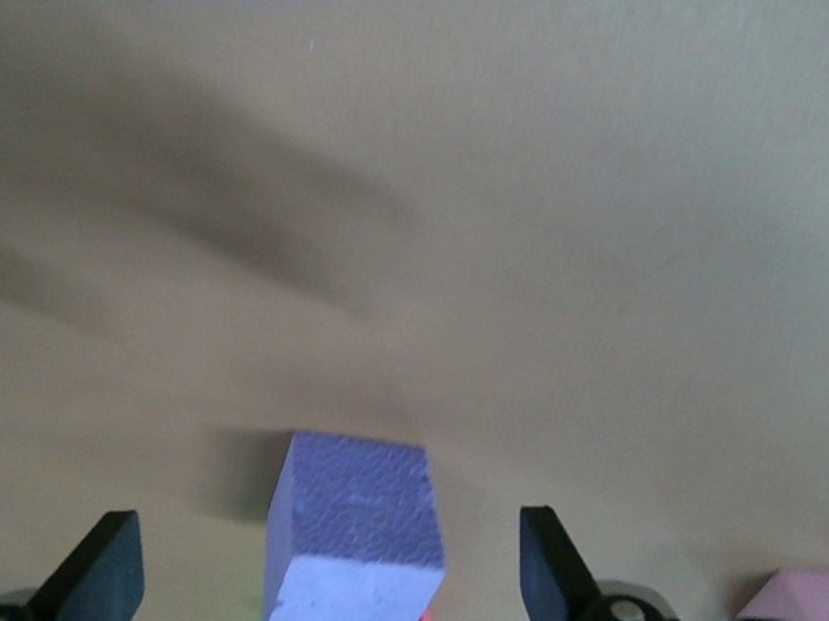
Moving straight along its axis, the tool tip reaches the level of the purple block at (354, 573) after 6.5 cm.
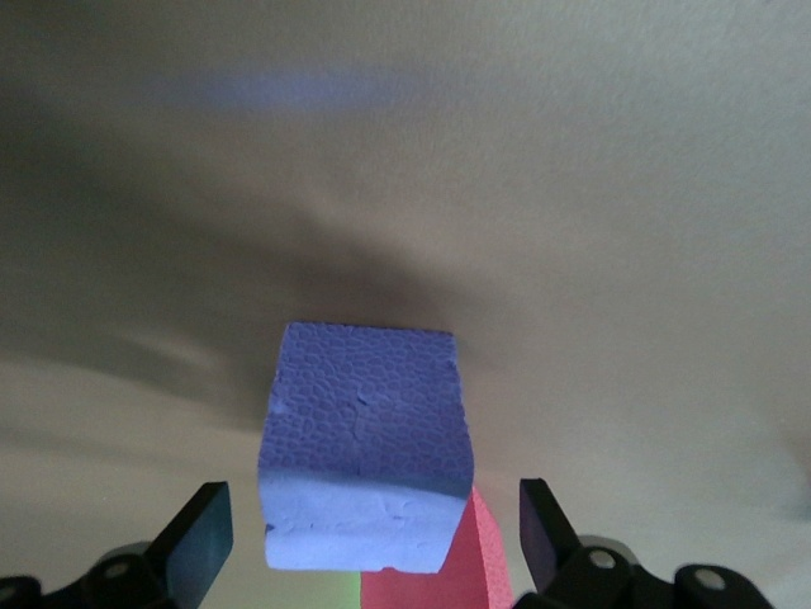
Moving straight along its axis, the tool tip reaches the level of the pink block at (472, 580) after 3.5 cm.
